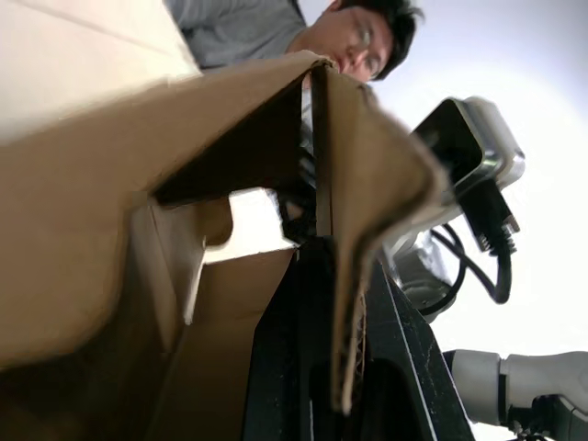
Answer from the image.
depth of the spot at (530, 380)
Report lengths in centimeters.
29.1 centimeters

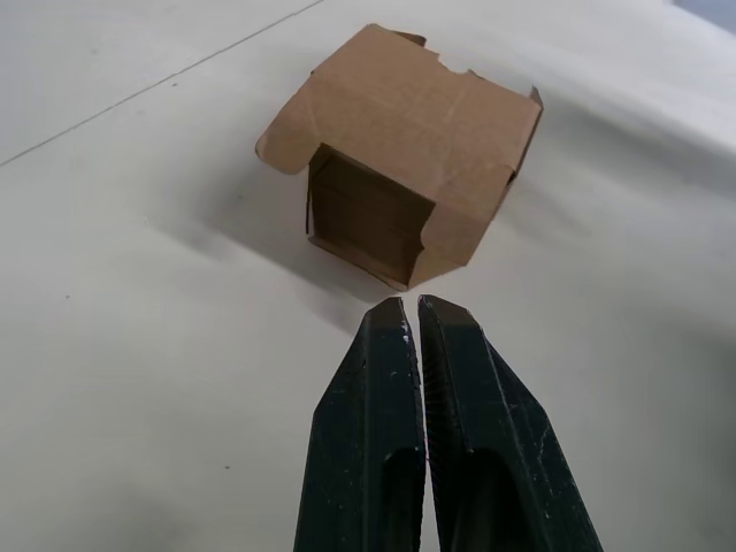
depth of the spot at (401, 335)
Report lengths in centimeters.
7.5 centimeters

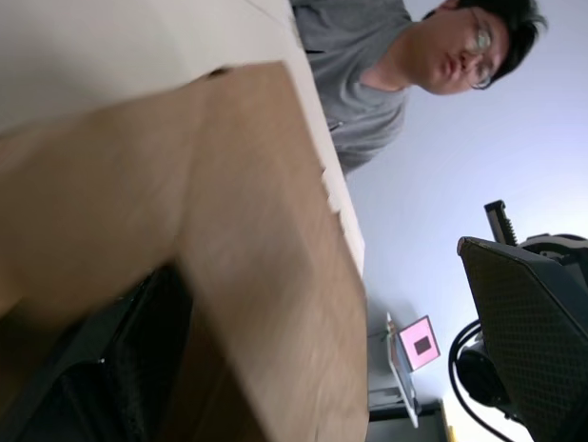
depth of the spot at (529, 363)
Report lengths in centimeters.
7.0 centimeters

